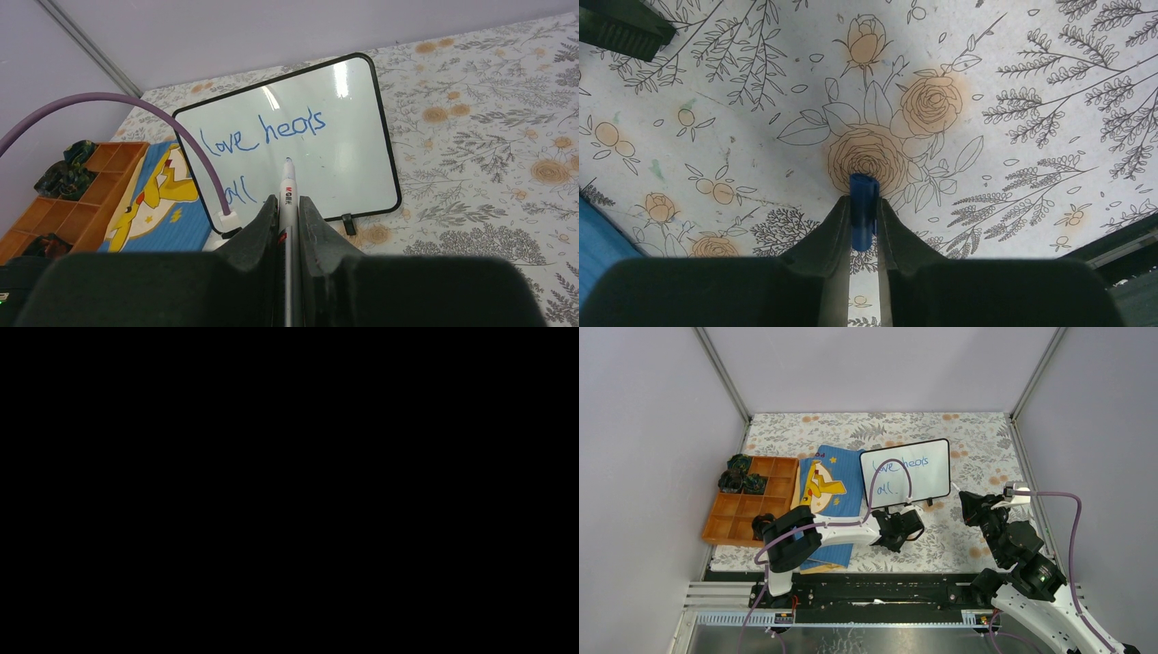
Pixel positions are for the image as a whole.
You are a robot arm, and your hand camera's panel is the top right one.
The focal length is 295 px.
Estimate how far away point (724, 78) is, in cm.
12.9
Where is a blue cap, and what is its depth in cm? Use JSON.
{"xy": [864, 187], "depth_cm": 13.8}
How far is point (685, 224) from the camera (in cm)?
16.2
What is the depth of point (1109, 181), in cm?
14.4
